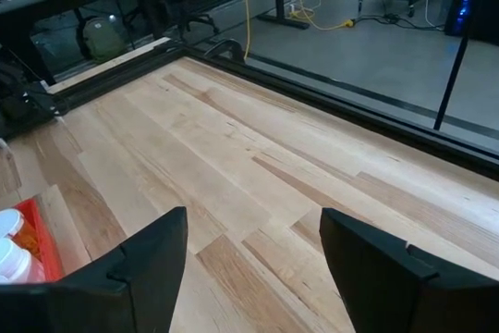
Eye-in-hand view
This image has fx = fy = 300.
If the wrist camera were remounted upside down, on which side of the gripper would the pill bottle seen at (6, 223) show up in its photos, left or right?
Right

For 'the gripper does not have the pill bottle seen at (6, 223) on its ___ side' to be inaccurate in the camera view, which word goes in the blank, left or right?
Left

